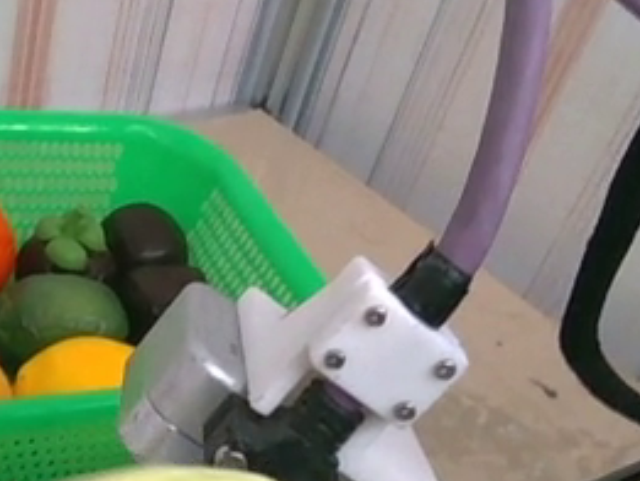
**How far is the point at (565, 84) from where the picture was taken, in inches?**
Looks like 32 in.

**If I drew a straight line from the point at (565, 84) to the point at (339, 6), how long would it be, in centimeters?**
About 24 cm apart.

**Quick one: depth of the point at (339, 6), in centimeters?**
I'd say 94 cm.

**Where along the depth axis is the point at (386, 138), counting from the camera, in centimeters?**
I'd say 94 cm.

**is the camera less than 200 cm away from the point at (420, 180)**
Yes

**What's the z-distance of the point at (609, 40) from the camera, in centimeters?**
It's 79 cm away.

